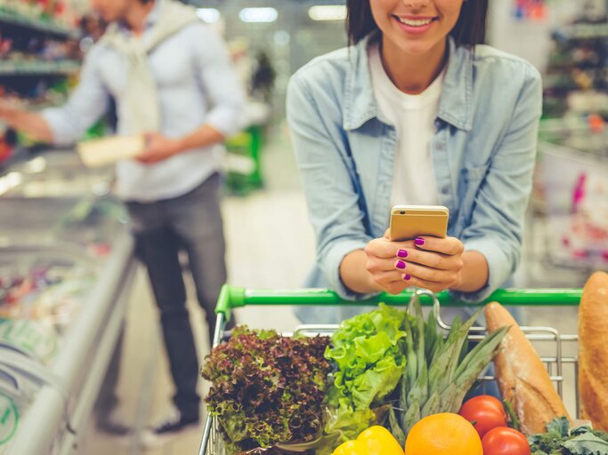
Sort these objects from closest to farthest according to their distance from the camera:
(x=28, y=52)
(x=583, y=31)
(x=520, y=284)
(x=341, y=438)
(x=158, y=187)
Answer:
(x=341, y=438) < (x=158, y=187) < (x=28, y=52) < (x=520, y=284) < (x=583, y=31)

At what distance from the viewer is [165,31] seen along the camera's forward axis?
2672 mm

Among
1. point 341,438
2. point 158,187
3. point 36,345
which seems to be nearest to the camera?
point 341,438

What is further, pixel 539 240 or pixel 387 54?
pixel 539 240

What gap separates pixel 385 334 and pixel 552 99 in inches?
194

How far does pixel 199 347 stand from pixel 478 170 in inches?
109

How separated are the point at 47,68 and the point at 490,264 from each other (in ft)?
11.4

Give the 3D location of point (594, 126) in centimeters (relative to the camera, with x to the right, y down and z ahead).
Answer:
(212, -74, 459)

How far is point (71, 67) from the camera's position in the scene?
15.8ft

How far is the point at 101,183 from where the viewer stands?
399cm

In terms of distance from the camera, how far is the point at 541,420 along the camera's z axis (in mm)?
1187

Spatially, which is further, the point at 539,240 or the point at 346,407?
the point at 539,240

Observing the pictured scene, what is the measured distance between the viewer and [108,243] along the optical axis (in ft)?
10.2

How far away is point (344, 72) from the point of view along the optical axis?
1499mm

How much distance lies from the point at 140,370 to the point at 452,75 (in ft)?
8.84

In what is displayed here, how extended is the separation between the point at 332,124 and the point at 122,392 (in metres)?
1.92

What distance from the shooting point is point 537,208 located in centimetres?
455

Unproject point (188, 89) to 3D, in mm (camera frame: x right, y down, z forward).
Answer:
(-512, -612, 2773)

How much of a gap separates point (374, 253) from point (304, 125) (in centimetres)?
44

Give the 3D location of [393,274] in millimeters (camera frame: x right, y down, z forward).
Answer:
(172, 90, 1201)

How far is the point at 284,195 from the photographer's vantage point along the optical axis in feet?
27.9

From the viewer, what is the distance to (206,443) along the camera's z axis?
106cm

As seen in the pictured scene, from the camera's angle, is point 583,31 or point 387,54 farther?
point 583,31
